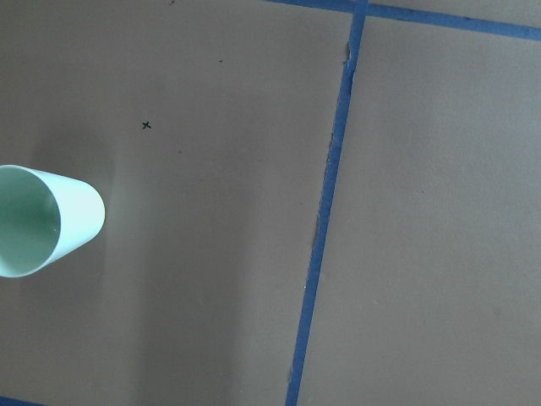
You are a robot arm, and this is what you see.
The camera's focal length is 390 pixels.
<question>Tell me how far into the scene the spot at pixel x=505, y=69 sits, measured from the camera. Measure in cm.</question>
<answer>32.2 cm</answer>
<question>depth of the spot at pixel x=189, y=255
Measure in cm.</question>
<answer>34.3 cm</answer>
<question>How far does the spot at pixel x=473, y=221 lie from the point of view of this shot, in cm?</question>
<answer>33.0 cm</answer>
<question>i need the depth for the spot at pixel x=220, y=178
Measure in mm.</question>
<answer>339 mm</answer>
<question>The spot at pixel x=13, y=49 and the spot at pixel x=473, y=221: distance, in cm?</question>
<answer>42.5 cm</answer>
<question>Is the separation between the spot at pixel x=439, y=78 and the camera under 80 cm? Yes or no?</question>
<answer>yes</answer>
